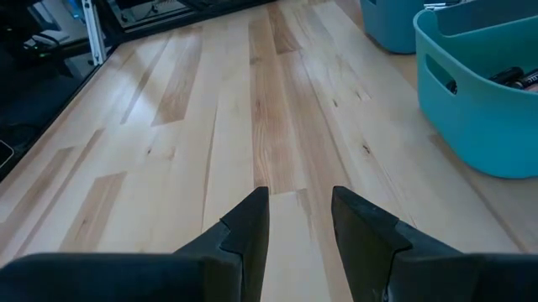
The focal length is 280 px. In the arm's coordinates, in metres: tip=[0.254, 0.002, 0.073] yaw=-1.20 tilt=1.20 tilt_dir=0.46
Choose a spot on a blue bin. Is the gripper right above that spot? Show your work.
Blue bin: pixel (482, 117)
Where the gripper would land: (320, 288)
Error right in the picture ≈ 0.110 m
Error up in the picture ≈ 0.066 m
Picture right, in the arm's axes = (cos(yaw), sin(yaw)) = (cos(-1.20), sin(-1.20)) = (0.362, -0.932)
Picture up, in the arm's axes = (-sin(yaw), cos(yaw)) = (0.932, 0.362)
Move = error right × picture right + error up × picture up = 0.110 × (0.362, -0.932) + 0.066 × (0.932, 0.362) = (0.101, -0.079) m
New position = tip + move = (0.254, 0.002) + (0.101, -0.079) = (0.355, -0.077) m
Distance to move = √(0.101² + (-0.079)²) = 0.128 m
Lined up (within 0.02 m)? 0.128 ≥ 0.02, so no
